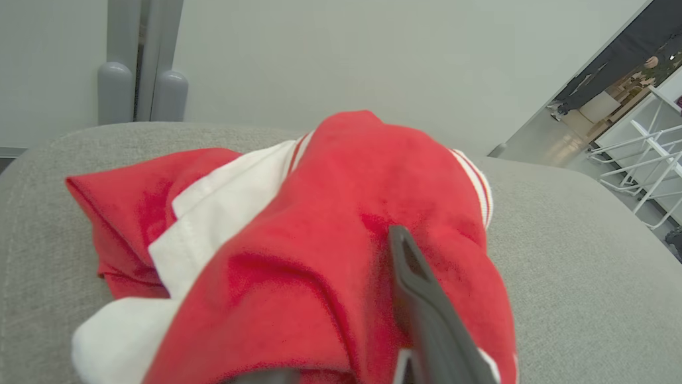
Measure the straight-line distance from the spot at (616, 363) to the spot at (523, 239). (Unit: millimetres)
131 millimeters
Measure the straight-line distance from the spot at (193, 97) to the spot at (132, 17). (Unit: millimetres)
128 millimeters
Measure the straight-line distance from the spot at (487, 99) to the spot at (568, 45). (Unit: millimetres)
213 millimeters
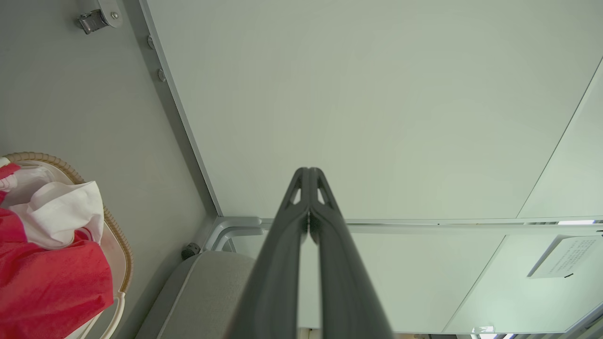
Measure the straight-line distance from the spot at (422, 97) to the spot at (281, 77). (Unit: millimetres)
304 millimeters
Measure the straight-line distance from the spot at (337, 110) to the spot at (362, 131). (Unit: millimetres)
75 millimeters
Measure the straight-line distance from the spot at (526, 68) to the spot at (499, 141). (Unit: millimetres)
158 millimeters
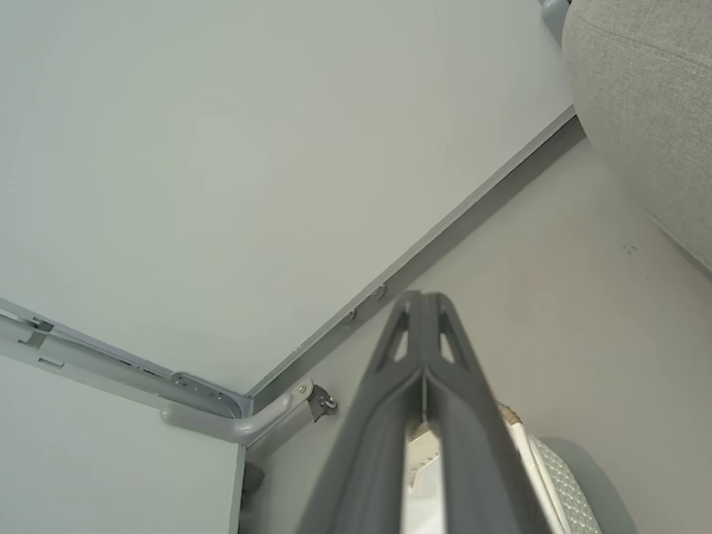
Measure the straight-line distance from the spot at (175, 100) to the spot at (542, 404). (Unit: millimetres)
681 millimeters
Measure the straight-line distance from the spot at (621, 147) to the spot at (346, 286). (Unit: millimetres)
624 millimeters
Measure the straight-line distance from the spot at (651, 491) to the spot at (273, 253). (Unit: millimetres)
698 millimeters
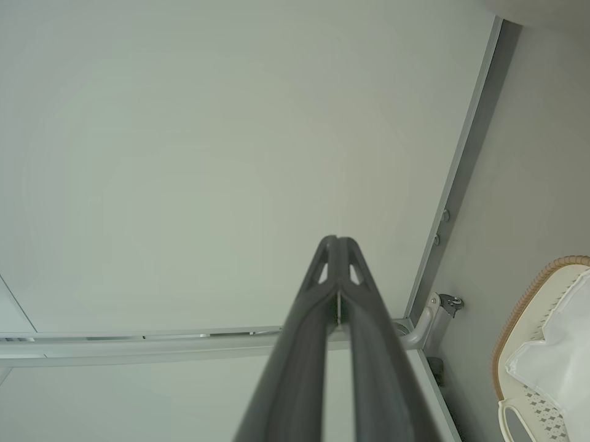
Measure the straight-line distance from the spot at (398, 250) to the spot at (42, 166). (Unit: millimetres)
904 millimeters
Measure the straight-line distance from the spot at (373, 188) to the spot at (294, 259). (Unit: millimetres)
308 millimeters
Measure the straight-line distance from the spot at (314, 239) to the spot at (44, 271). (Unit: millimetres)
736 millimeters
